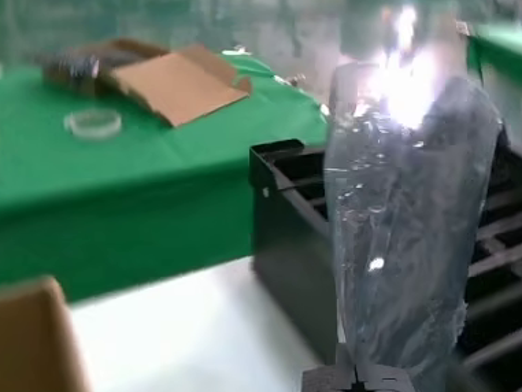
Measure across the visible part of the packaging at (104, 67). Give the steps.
Physical span: about 26.4 cm
Opposite edges: (47, 80), (167, 53)
Apparent span = sqrt((167 - 47)^2 + (80 - 53)^2) = 123 px
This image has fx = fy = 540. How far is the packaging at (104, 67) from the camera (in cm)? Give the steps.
Depth = focal length * physical span / apparent span = 540 * 26.4 / 123 = 115.9 cm
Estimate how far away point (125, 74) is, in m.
1.071
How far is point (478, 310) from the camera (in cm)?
43.7
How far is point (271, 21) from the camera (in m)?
4.652
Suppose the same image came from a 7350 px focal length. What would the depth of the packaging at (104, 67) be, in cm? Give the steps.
Depth = focal length * physical span / apparent span = 7350 * 26.4 / 123 = 1577.6 cm
